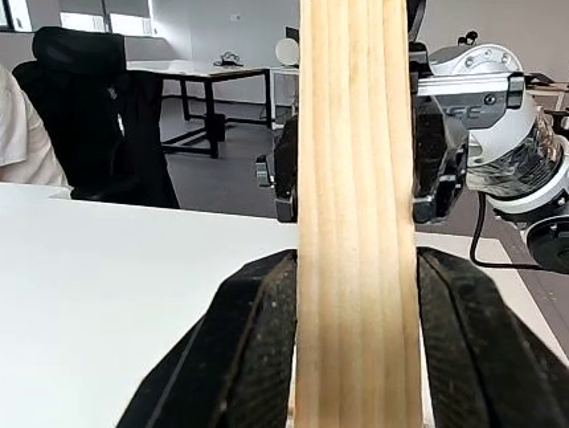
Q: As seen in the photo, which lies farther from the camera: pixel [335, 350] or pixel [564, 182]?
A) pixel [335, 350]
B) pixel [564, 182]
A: B
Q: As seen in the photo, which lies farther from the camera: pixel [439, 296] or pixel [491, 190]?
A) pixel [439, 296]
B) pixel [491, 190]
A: B
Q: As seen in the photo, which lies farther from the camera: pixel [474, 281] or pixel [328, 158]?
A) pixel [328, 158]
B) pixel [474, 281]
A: A
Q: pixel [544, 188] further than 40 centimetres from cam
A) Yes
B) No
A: B
